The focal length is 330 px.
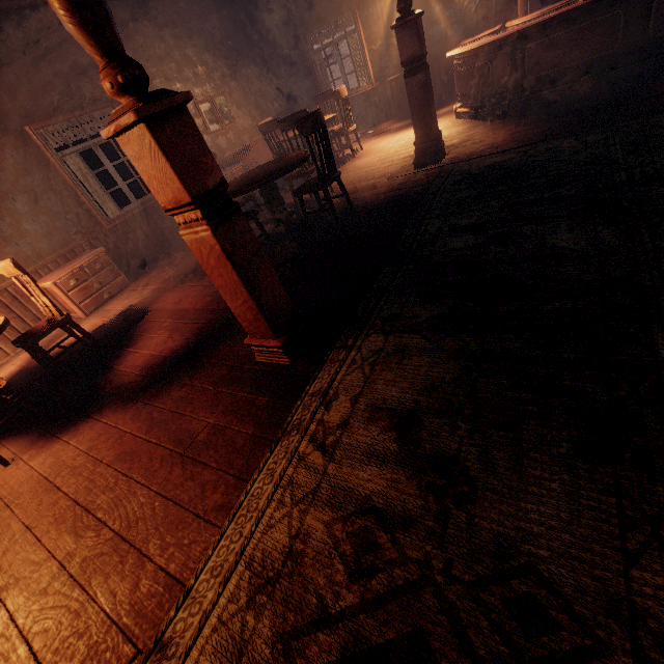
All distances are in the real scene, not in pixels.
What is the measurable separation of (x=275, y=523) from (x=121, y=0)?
29.2 ft

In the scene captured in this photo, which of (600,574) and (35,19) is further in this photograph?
(35,19)

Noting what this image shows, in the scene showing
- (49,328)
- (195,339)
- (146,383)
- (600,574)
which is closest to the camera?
(600,574)

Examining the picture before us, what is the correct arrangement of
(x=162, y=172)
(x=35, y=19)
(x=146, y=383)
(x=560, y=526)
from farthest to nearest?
1. (x=35, y=19)
2. (x=146, y=383)
3. (x=162, y=172)
4. (x=560, y=526)

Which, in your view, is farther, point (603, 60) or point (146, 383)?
point (603, 60)

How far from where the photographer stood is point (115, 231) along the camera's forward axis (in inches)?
236

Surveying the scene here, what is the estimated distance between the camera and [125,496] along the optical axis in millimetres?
2008

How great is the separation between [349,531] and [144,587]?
1013 millimetres

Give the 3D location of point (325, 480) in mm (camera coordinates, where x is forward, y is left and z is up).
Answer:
(1580, 32, -709)

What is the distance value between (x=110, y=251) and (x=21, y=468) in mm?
4407

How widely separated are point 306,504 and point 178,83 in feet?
28.3

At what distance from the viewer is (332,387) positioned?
6.63ft

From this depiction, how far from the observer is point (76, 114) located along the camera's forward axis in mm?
5402

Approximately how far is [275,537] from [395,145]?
22.3 ft

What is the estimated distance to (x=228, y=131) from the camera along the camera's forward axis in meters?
8.00

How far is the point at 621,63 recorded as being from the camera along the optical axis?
4.57 m

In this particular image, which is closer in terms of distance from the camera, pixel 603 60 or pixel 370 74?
pixel 603 60

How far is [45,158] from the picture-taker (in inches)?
203

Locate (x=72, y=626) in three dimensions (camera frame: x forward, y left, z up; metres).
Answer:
(1.52, 1.19, -1.35)

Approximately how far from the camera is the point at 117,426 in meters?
2.59

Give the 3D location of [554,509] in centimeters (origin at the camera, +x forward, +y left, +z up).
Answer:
(118, -79, -63)

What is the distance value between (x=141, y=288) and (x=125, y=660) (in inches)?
191

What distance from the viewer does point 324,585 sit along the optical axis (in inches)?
49.8
